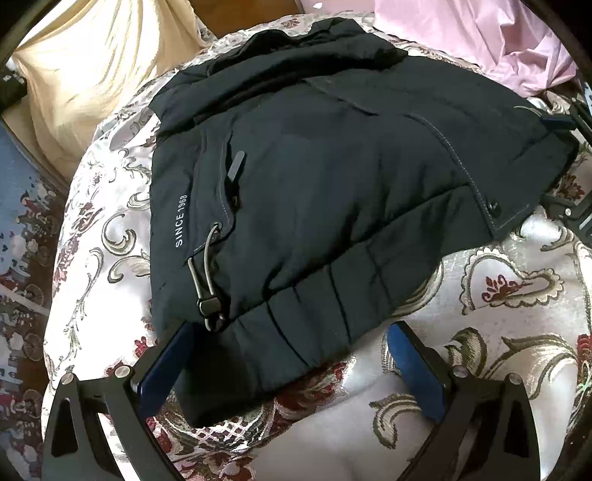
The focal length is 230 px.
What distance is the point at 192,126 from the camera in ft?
0.94

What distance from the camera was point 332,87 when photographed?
23.5 cm

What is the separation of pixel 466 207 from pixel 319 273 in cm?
10.8

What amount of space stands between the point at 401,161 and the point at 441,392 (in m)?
0.12

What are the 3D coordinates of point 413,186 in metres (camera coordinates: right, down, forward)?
(0.068, -0.032, 0.119)

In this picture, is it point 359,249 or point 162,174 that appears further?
point 162,174

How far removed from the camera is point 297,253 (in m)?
0.12

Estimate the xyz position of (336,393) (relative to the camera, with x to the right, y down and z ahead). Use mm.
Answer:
(23, 81, 103)

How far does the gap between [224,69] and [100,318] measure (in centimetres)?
37.0

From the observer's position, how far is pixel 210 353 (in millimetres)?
103

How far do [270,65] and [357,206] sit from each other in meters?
0.28

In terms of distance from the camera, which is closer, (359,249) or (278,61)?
(359,249)

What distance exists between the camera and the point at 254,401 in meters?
0.10

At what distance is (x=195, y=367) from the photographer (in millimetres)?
100

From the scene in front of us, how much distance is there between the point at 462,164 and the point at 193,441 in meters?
0.25

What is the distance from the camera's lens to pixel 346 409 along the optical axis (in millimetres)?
94

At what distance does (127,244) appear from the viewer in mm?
191

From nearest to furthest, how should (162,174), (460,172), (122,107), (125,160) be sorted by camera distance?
(460,172) < (162,174) < (125,160) < (122,107)

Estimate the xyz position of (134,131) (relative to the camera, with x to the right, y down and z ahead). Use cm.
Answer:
(-39.8, -28.3, 42.4)

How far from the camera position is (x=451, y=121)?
0.440 ft

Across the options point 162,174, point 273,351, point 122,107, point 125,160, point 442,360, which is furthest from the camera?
point 122,107

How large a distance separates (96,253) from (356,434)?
273 millimetres

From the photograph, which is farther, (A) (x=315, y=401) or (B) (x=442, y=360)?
(A) (x=315, y=401)
